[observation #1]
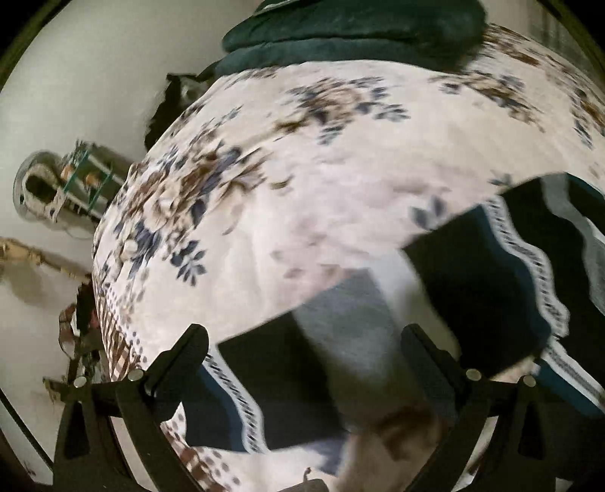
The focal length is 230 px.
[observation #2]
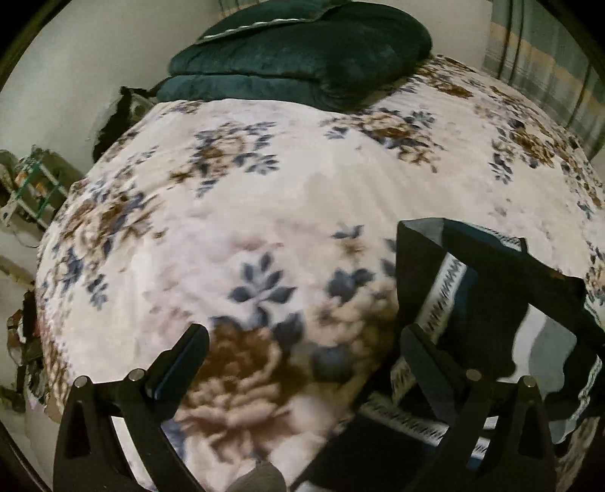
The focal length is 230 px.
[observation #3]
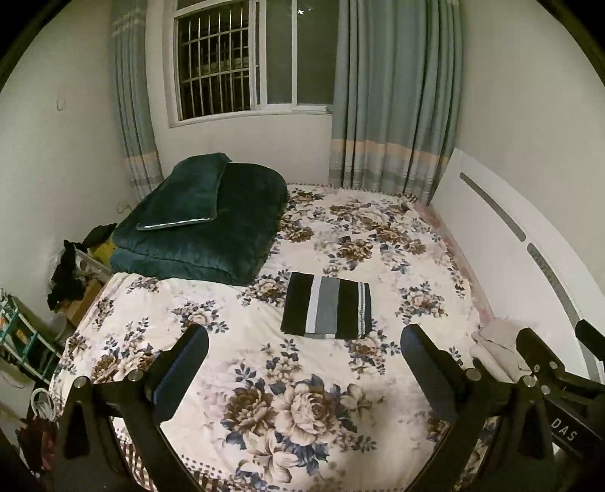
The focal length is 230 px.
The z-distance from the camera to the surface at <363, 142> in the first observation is 11 inches.
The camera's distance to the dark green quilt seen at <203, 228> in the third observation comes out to 35 inches.
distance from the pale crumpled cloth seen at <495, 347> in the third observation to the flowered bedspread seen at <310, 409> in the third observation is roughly 26 inches
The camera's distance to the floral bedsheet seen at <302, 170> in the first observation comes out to 11 inches.
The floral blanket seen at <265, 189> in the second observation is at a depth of 13 inches.
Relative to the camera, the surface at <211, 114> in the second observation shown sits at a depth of 18 inches.
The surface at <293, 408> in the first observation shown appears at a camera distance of 6 inches.
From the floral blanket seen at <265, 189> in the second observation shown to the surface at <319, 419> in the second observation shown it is 12 inches.
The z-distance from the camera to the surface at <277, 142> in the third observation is 61 inches.
